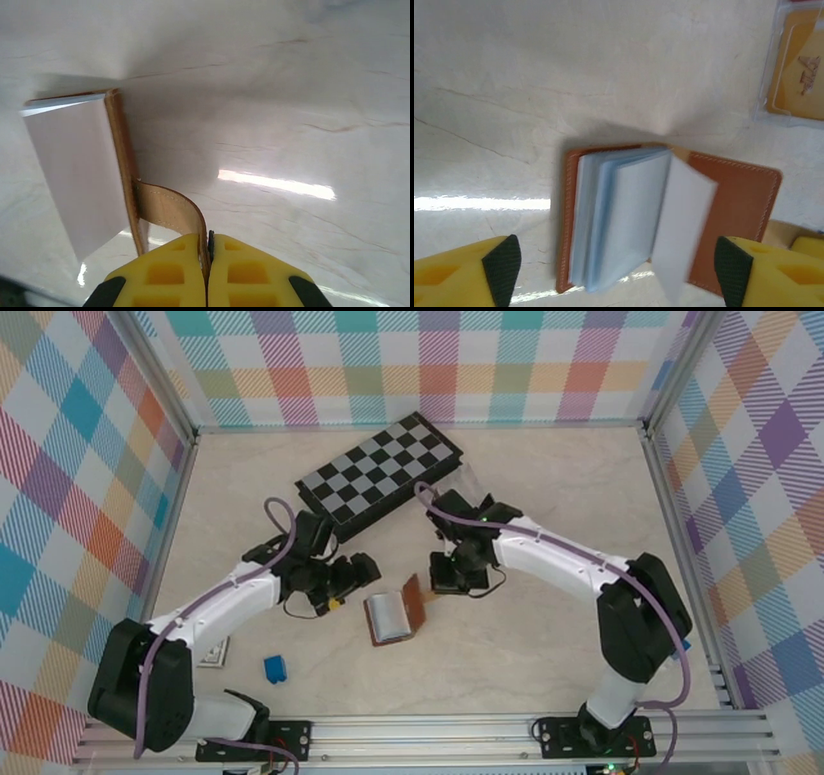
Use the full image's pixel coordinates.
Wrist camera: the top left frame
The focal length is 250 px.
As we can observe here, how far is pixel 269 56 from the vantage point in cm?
13.5

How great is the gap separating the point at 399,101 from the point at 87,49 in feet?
0.607

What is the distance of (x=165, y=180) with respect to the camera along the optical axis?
18.6 cm

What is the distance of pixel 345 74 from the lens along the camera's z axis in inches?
5.06

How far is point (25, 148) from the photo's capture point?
0.217m

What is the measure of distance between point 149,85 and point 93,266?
19.7 cm

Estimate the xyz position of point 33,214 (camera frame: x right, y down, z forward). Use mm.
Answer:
(-168, 60, 249)

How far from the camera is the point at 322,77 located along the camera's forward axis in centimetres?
13.2

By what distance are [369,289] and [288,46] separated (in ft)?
0.557

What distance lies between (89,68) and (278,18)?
124mm

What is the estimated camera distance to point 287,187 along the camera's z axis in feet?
0.527

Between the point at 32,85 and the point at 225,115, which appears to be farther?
the point at 32,85

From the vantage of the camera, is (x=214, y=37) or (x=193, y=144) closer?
(x=214, y=37)

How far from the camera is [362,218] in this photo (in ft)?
0.506

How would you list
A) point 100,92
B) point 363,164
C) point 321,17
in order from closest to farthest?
point 321,17
point 363,164
point 100,92

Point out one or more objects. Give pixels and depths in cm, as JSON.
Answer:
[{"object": "cover", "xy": [122, 167], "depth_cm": 16.9}]

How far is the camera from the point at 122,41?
156 millimetres

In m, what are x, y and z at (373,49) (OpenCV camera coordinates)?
(0.083, -0.051, 0.121)
